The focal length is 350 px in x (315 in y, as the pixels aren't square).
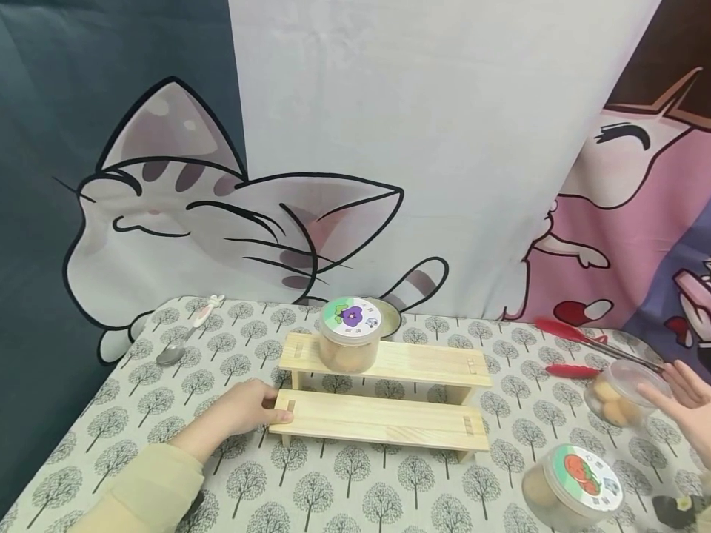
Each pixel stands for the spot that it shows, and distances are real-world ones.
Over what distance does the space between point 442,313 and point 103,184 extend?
2.152ft

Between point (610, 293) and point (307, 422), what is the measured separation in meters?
0.656

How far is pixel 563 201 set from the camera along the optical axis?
57.6 cm

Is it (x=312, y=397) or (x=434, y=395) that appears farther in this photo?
(x=434, y=395)

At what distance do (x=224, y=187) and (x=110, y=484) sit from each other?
44.1 centimetres

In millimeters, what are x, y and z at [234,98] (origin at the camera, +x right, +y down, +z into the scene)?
(-165, -254, 471)

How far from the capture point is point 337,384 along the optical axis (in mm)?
582

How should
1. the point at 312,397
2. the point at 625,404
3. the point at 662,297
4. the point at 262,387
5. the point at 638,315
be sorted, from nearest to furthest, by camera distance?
1. the point at 262,387
2. the point at 312,397
3. the point at 625,404
4. the point at 662,297
5. the point at 638,315

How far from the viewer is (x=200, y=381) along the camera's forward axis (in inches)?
22.19

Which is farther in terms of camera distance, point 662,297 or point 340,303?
point 662,297

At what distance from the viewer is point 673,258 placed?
60.5 cm

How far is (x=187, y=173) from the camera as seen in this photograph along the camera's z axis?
1.808ft

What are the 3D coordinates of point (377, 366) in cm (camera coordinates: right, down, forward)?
(3.1, 15.6, 48.3)

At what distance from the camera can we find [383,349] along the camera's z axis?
50.7cm

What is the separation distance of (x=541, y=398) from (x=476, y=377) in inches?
7.73

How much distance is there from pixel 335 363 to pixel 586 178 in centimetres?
49.5

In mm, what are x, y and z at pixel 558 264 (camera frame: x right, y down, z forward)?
(393, -3, 670)

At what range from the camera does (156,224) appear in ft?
1.972

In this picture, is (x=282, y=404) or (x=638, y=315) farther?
(x=638, y=315)

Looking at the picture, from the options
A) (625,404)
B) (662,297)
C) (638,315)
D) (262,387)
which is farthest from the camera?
(638,315)

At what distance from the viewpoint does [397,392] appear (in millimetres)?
577

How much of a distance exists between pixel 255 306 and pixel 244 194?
27.1cm

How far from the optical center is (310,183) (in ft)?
1.806
